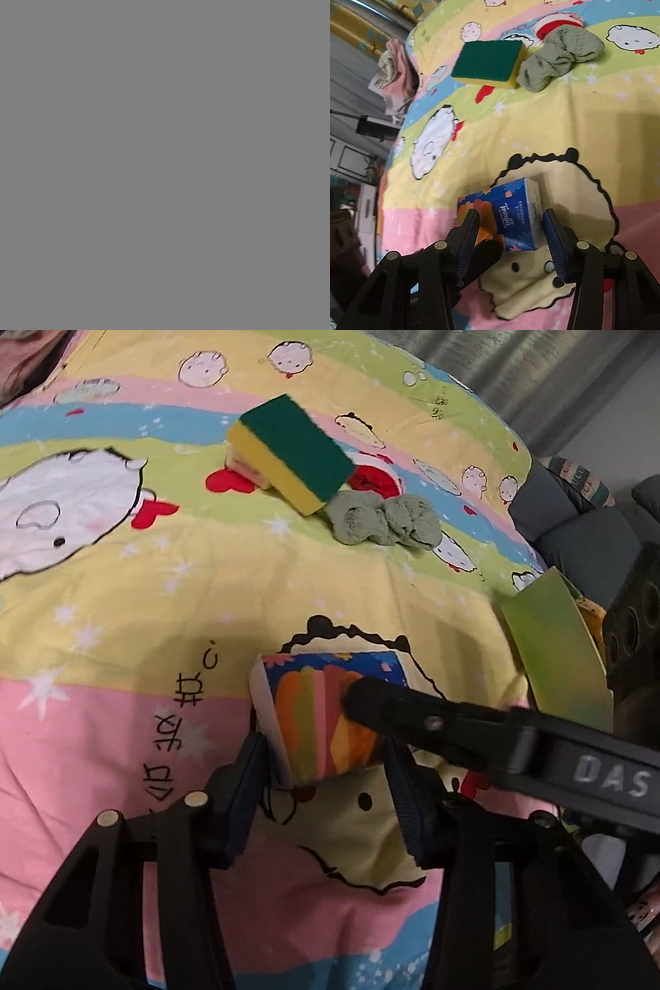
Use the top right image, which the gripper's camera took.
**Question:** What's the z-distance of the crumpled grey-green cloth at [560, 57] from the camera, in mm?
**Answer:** Estimated at 131 millimetres.

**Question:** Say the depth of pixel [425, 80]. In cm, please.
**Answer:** Close to 53.4 centimetres.

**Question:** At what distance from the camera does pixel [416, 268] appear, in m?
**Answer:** I'd say 0.065 metres.

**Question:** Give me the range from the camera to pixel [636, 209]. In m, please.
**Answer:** Depth: 0.079 metres.

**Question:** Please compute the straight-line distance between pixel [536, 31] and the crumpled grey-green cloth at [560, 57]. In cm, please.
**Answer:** About 10.5 centimetres.

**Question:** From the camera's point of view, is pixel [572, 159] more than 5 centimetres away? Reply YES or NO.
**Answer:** YES.

